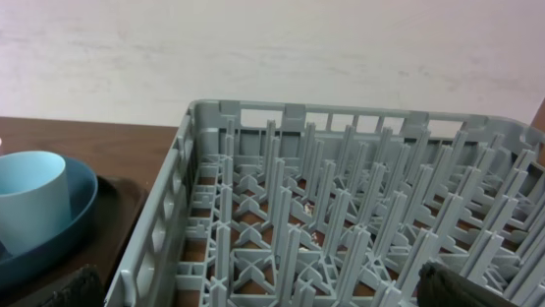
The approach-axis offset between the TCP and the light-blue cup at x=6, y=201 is 15.2 cm.
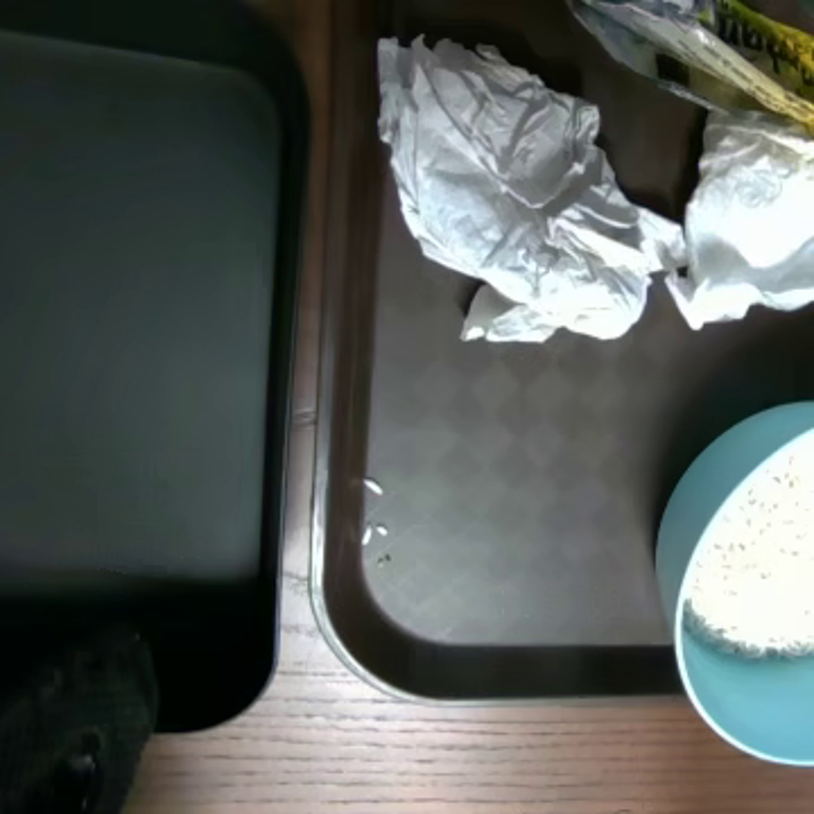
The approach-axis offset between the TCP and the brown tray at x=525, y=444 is 13.5 cm.
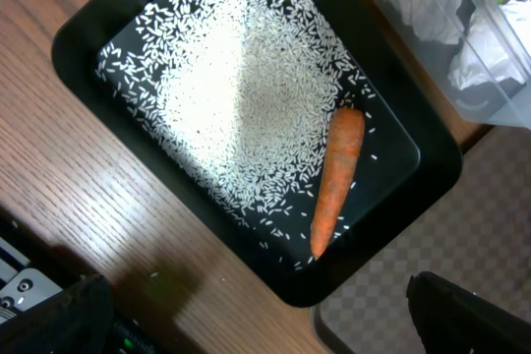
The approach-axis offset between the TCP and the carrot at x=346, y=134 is 16.7 cm.
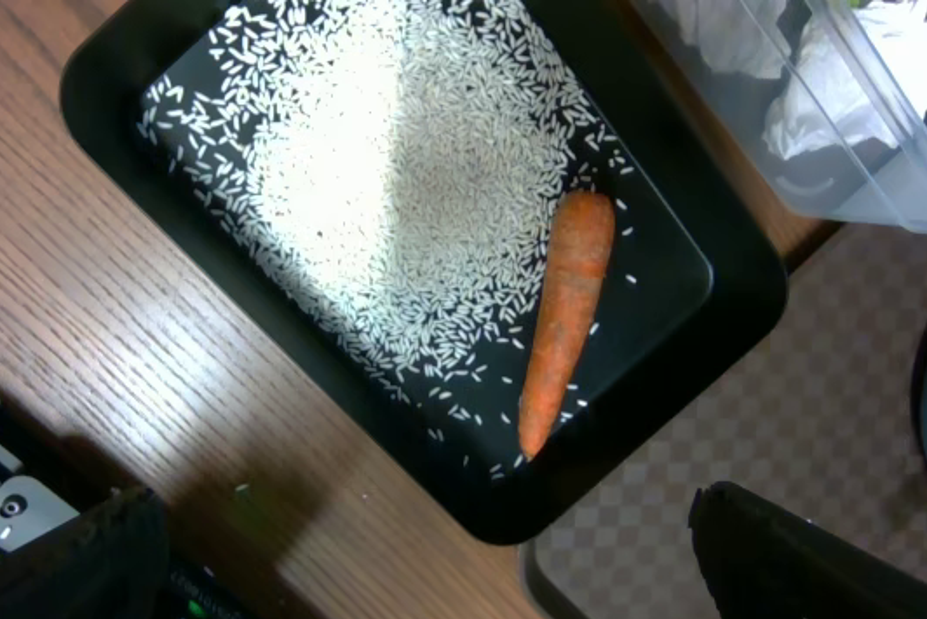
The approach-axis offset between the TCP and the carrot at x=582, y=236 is 16.8 cm.
